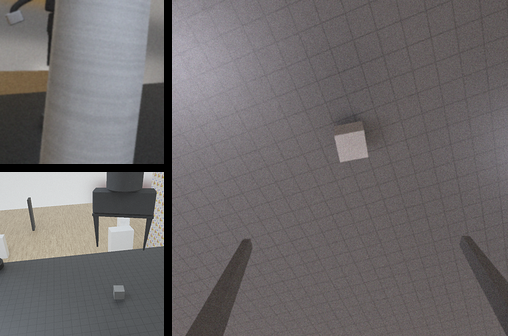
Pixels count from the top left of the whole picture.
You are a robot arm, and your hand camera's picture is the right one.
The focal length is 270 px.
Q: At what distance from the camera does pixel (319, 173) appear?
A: Close to 0.279m.
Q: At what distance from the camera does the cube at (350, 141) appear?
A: Close to 0.234m.
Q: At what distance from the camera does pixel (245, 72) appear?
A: Close to 0.232m.
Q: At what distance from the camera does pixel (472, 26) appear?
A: Close to 0.215m.
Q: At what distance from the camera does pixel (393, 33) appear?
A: Close to 0.218m.
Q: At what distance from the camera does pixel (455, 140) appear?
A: Close to 0.262m.
